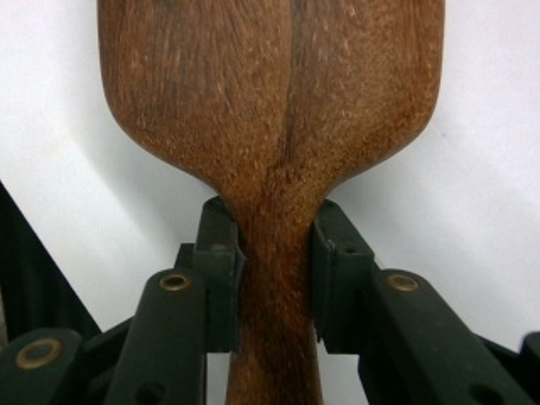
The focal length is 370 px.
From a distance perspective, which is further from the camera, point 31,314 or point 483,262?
point 31,314

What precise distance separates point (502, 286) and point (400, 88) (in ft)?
0.264

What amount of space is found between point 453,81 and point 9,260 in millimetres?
204

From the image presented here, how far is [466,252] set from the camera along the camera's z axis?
119mm

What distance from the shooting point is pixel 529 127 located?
4.97 inches

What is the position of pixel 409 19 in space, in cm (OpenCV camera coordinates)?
(2.6, -3.5, 7.2)

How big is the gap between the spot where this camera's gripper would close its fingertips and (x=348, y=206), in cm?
2.7

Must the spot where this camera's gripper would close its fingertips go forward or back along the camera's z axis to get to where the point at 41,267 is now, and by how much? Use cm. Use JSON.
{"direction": "forward", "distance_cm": 5.4}

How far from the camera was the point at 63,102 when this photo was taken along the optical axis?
113mm

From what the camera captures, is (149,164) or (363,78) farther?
(149,164)

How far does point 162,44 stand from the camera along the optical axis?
0.224ft

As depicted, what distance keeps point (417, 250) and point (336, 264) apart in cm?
6.1

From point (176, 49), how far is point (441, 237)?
0.096 m

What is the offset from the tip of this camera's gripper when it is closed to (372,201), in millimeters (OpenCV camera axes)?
(33, -7, 5)

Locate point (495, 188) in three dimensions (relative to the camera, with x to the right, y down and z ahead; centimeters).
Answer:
(7.1, -0.5, 12.3)

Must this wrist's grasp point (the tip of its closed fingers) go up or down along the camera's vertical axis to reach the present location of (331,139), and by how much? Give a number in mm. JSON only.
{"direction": "up", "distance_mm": 18}

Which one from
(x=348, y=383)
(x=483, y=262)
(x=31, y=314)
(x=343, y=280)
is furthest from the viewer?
(x=31, y=314)

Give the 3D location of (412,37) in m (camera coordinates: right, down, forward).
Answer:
(0.027, -0.031, 0.072)

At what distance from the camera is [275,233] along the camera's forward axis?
0.070 m

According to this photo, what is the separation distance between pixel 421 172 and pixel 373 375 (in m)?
0.073

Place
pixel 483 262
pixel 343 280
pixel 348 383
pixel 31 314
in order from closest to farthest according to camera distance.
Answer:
pixel 343 280, pixel 348 383, pixel 483 262, pixel 31 314

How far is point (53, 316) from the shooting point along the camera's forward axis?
166mm

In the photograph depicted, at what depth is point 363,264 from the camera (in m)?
0.068

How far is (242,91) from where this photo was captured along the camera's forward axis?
68mm

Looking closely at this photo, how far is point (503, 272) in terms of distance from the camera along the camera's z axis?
11.9cm

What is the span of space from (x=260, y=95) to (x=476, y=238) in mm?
90

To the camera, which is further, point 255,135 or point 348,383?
point 348,383
